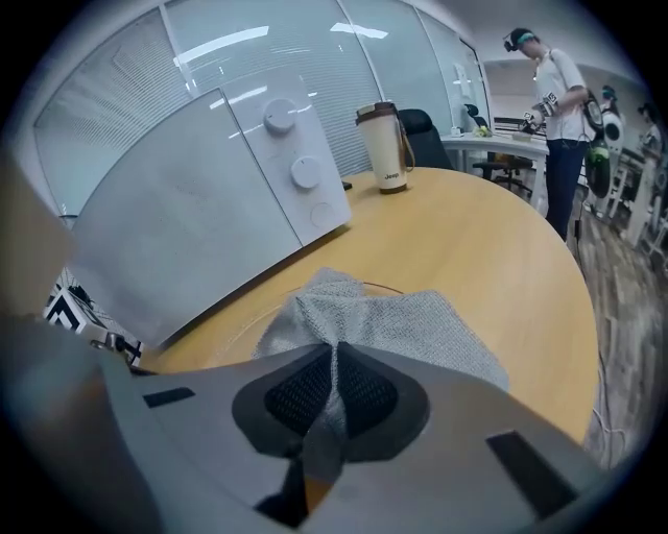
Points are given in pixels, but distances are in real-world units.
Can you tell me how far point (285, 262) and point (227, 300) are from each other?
0.122 meters

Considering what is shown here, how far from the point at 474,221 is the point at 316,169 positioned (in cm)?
23.0

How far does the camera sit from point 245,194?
0.548 feet

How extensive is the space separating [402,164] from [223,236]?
1.166 feet

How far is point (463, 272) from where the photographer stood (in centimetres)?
13.1

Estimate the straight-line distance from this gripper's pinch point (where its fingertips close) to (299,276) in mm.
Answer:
124

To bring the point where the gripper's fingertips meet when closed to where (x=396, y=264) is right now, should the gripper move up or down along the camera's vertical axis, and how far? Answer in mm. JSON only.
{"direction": "up", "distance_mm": 55}

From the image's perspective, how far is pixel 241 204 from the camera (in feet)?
0.559

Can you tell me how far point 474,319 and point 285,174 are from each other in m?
0.246

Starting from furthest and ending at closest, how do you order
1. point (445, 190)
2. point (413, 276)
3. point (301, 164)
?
point (445, 190) → point (301, 164) → point (413, 276)

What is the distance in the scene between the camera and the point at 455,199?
0.763 feet

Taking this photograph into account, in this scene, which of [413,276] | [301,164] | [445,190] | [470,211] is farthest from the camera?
[445,190]

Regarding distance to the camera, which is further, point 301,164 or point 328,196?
point 328,196

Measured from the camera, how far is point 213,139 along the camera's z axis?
0.120m

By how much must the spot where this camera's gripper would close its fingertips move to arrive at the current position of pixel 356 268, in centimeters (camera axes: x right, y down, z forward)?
(3.3, -5.0, 8.4)

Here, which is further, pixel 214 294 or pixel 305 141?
pixel 214 294

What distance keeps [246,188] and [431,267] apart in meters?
0.230

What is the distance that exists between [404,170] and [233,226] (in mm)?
346

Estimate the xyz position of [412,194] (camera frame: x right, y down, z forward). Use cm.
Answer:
(16.4, -15.2, 29.8)

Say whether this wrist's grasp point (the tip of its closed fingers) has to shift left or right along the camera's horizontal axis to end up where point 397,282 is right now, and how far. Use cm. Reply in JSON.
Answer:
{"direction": "right", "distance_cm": 7.0}

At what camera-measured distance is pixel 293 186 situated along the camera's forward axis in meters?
0.188

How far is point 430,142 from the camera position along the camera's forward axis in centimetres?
84.8

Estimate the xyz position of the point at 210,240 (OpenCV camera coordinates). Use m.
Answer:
(-0.160, -0.033, 0.170)

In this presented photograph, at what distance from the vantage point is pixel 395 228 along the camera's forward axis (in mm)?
226

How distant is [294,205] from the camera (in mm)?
201

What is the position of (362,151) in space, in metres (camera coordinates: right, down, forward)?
(0.184, -0.773, 0.919)

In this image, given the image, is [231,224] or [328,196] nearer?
[231,224]
